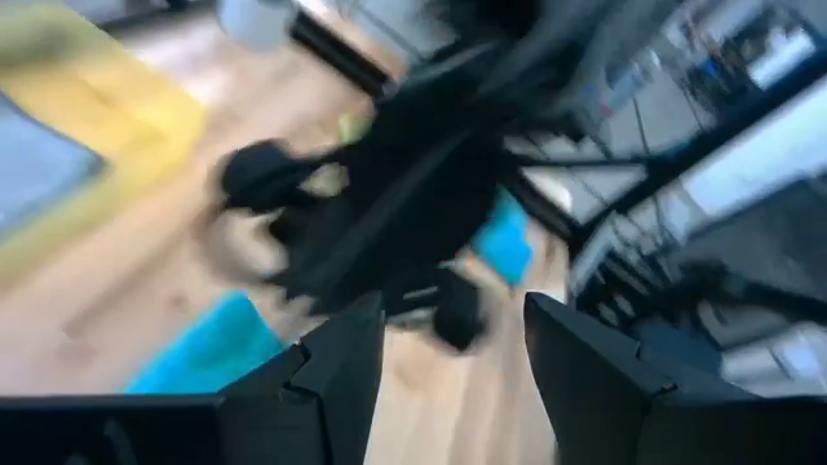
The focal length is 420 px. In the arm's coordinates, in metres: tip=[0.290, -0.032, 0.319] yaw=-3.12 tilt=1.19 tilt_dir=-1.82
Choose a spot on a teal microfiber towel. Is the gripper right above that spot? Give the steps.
Teal microfiber towel: pixel (225, 346)
Where the gripper would land: below the picture
Gap right in the picture ≈ -0.019 m
Gap up in the picture ≈ 0.115 m
Picture right, in the arm's axes = (cos(yaw), sin(yaw)) = (cos(-3.12), sin(-3.12)) = (-1.000, -0.022)
Picture up, in the arm's axes = (-sin(yaw), cos(yaw)) = (0.022, -1.000)
Move = gap right × picture right + gap up × picture up = -0.019 × (-1.000, -0.022) + 0.115 × (0.022, -1.000) = (0.022, -0.115) m
Target = tip + move = (0.290, -0.032) + (0.022, -0.115) = (0.312, -0.147) m
Length of the move = √(0.022² + (-0.115)²) = 0.117 m
Lined up (within 0.02 m)? 0.117 ≥ 0.02, so no
